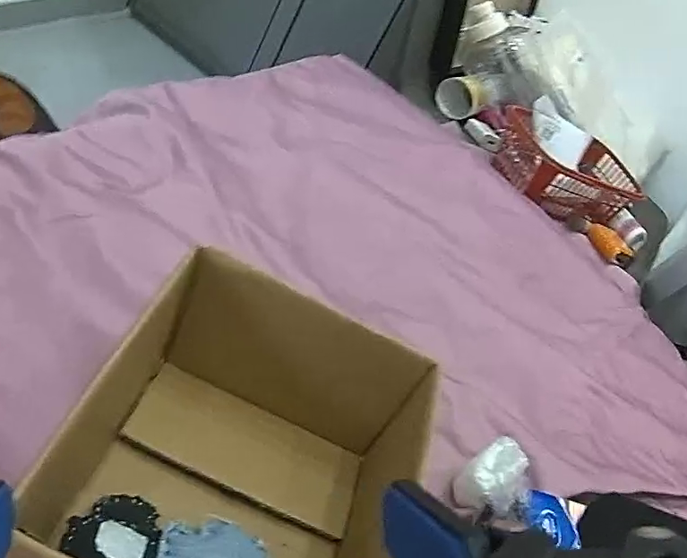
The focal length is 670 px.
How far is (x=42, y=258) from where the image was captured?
39.5 centimetres

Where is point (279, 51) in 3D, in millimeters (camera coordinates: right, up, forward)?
(-130, 516, 1450)

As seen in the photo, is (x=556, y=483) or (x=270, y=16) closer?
(x=556, y=483)

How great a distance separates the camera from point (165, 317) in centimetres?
33.5

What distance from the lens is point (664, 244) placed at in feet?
3.37

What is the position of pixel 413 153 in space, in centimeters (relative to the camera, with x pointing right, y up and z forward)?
(7.6, 13.2, 69.7)

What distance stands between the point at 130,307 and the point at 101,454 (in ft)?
0.36

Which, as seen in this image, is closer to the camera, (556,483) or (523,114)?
(556,483)

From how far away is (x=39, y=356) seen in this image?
35.2 cm

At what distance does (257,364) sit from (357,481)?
3.64 inches

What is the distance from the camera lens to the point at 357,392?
1.242 feet

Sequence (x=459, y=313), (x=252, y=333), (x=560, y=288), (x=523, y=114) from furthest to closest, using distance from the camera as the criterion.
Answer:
(x=523, y=114), (x=560, y=288), (x=459, y=313), (x=252, y=333)

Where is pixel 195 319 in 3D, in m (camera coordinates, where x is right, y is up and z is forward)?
(-0.084, -0.023, 0.375)

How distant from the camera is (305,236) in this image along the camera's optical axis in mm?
533

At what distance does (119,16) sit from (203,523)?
5.211 ft

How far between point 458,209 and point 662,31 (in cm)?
67.2

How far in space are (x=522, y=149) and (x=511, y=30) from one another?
0.20 metres

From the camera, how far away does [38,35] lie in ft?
4.53

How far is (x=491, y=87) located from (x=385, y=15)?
0.46 metres

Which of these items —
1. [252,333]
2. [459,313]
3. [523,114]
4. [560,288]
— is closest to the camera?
[252,333]

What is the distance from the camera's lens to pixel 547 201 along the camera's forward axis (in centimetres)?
78.9

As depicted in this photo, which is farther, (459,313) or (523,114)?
(523,114)

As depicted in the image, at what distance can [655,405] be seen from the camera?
0.60m
